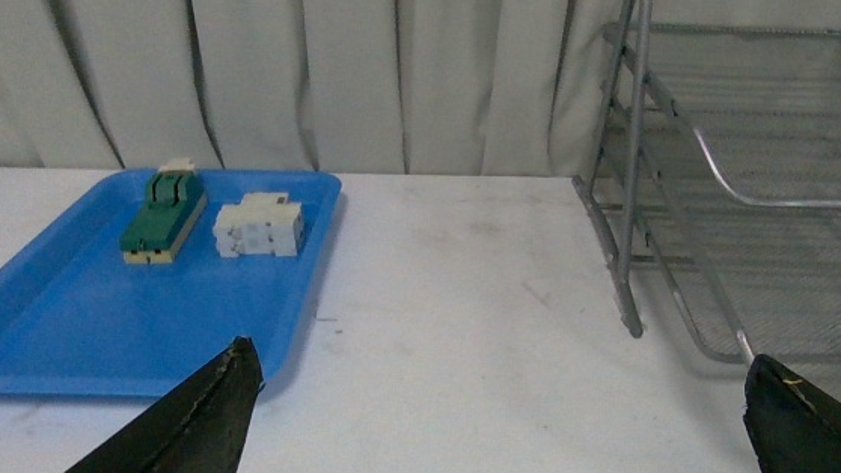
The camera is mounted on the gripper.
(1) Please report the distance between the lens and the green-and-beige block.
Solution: 58.9 cm
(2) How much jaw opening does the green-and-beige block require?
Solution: 5.4 cm
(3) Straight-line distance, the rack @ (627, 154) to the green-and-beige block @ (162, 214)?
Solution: 44.2 cm
